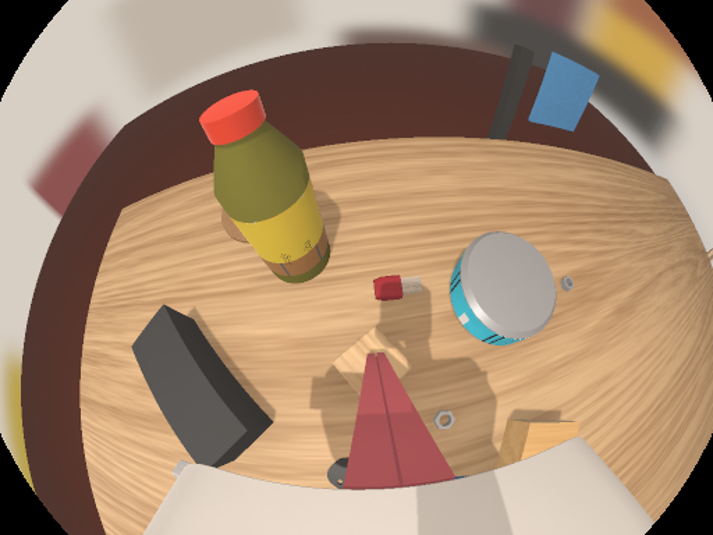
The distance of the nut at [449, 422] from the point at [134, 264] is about 37.4 cm.
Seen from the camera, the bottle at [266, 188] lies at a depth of 10.7 cm.
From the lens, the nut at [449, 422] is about 13.6 cm away.
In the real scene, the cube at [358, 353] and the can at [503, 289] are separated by 10.5 cm, point to point.
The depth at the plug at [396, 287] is 17.6 cm.
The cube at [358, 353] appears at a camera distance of 13.5 cm.
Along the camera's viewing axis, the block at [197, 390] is 11.9 cm out.
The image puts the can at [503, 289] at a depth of 14.5 cm.
